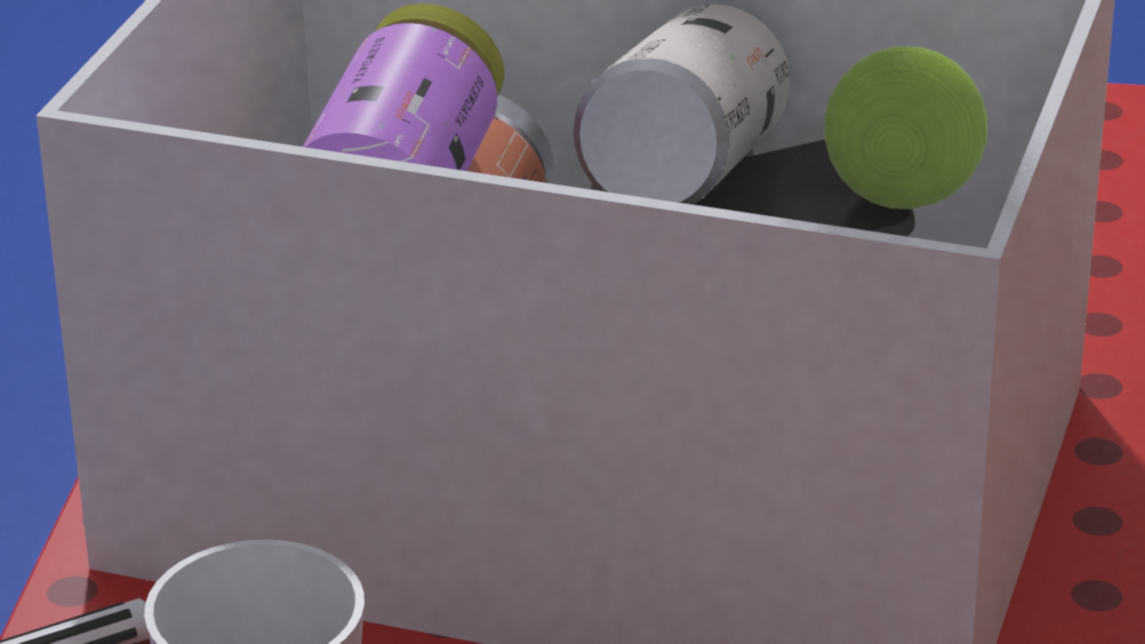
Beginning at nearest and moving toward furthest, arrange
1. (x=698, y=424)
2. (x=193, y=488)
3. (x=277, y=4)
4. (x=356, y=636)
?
(x=356, y=636) < (x=698, y=424) < (x=193, y=488) < (x=277, y=4)

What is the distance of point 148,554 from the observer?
1.333 meters

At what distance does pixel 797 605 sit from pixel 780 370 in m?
0.109

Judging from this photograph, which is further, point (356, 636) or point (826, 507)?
point (826, 507)

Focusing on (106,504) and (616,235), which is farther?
(106,504)

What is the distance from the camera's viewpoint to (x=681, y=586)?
1.253 m

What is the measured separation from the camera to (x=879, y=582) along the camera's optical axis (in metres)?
1.222

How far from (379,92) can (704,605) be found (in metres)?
0.243

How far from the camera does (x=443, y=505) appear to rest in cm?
126.9

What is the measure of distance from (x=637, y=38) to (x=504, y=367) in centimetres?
25.5

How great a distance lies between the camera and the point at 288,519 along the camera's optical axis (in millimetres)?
1298

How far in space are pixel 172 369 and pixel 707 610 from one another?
0.236 m

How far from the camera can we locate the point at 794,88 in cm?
141.4

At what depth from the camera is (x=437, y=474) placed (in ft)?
4.140

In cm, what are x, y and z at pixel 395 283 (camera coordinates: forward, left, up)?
(121.9, 6.8, 1.5)

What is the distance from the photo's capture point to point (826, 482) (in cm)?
120.5

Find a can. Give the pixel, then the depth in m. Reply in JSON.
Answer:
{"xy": [682, 105], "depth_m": 1.283}

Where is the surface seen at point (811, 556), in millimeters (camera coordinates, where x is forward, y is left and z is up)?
(1226, -93, -91)
